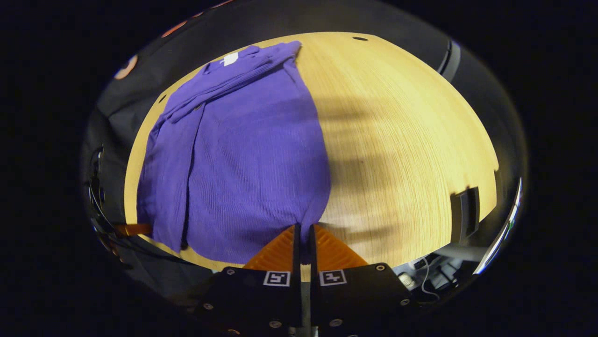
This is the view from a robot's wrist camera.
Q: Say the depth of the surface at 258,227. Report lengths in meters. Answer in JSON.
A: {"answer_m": 0.138}
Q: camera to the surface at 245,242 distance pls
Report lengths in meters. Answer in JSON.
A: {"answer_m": 0.135}
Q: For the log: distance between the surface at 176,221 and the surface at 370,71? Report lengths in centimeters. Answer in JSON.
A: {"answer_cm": 42.1}
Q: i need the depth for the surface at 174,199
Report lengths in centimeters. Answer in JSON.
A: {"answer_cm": 16.2}
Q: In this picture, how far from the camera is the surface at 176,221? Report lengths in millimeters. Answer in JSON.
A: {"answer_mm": 149}
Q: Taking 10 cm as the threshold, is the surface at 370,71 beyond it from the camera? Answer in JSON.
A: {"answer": true}
